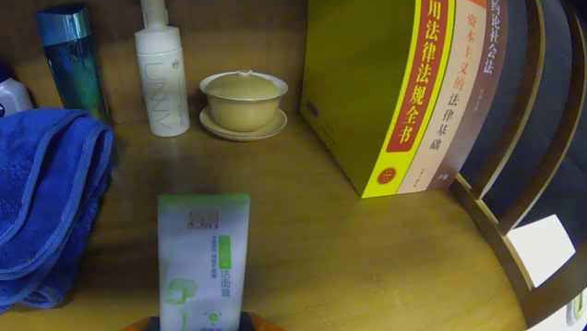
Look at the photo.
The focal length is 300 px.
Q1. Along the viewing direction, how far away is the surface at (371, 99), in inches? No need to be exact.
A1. 9

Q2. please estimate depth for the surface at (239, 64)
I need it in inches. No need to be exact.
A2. 13

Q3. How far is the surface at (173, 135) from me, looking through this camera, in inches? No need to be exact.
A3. 11

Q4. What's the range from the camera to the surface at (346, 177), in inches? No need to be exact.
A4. 11

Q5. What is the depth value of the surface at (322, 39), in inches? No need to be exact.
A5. 11

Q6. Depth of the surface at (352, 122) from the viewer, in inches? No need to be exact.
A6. 10

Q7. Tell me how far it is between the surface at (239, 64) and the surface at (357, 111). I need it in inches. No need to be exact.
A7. 6

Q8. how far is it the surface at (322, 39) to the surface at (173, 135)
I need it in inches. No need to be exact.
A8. 8

